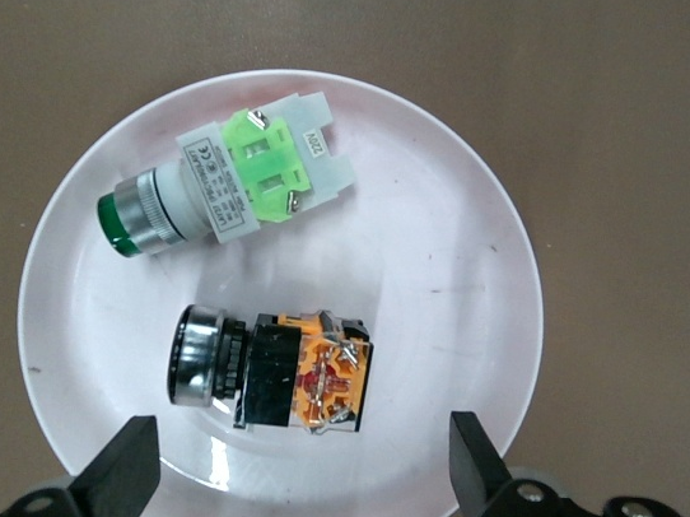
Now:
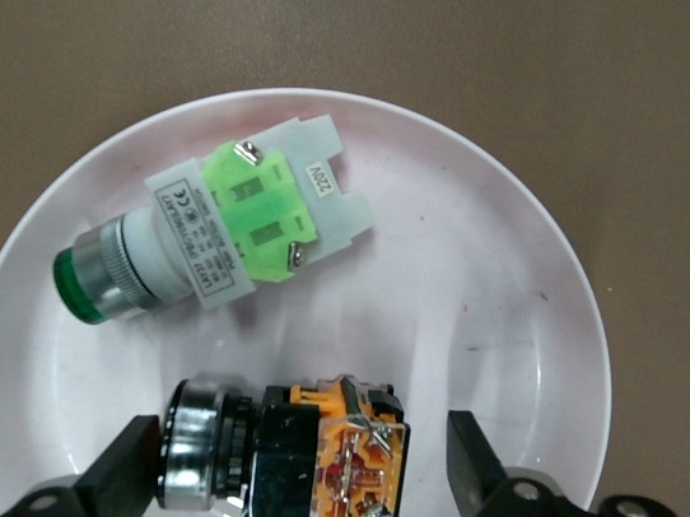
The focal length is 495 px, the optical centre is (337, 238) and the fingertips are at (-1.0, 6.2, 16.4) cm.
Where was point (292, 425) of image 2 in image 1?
[278, 340]
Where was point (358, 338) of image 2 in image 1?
[337, 277]
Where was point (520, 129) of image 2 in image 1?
[478, 111]
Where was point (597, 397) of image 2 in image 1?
[532, 336]
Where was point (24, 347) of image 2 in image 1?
[66, 279]
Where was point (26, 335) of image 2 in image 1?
[67, 269]
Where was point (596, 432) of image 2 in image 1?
[530, 363]
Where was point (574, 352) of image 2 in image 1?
[516, 296]
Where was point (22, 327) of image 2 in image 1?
[65, 262]
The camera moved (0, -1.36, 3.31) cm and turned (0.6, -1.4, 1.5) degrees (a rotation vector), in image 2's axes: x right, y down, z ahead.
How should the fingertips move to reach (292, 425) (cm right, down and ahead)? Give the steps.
Same point in image 1: (278, 340)
Lens distortion: small
Without the rotation = (278, 340) rotated by (-0.6, 1.4, -1.5) degrees = (293, 347)
Parallax in y = 347 - 425 = -78 px
Pixels from centre = 347 - 238 = 109 px
Depth = (focal length * move down - pixels from centre * move ahead) / parallax = (495 * (-1.36) - 109 * 3.31) / (-78) = (-673.2 - 360.79) / (-78) = -1033.99 / (-78) = 13.3 cm
Right of the camera = (x - centre x) * depth / focal length = (292 - 337) * 13.3 / 495 = -1.2 cm
Down from the camera = (y - centre y) * depth / focal length = (425 - 238) * 13.3 / 495 = 5.0 cm
Offset = (right, down, depth) - fingertips = (-1.2, 5.0, 13.3) - (-1.0, 6.2, 16.4) = (-0.2, -1.2, -3.1) cm
Between the fingers? maybe
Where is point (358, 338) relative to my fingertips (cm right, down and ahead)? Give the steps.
Same point in image 1: (337, 277)
Lens distortion: small
Without the rotation = (337, 277) rotated by (-0.6, 1.4, -1.5) degrees = (350, 282)
Parallax in y = 282 - 338 = -56 px
Pixels from centre = 282 - 238 = 44 px
Depth = (focal length * move down - pixels from centre * move ahead) / parallax = (495 * (-1.36) - 44 * 3.31) / (-56) = (-673.2 - 145.64) / (-56) = -818.84 / (-56) = 14.6 cm
Right of the camera = (x - centre x) * depth / focal length = (358 - 337) * 14.6 / 495 = 0.6 cm
Down from the camera = (y - centre y) * depth / focal length = (338 - 238) * 14.6 / 495 = 2.9 cm
Offset = (right, down, depth) - fingertips = (0.6, 2.9, 14.6) - (-1.0, 6.2, 16.4) = (1.6, -3.3, -1.8) cm
Between the fingers? no
